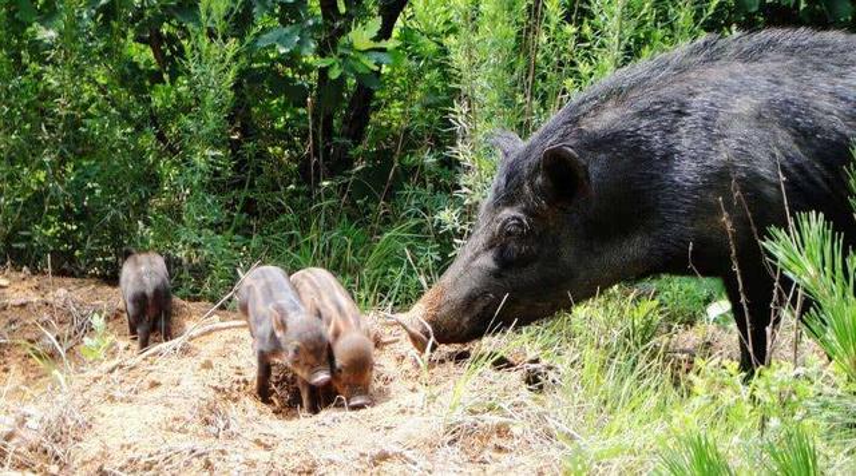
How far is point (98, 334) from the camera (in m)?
5.68
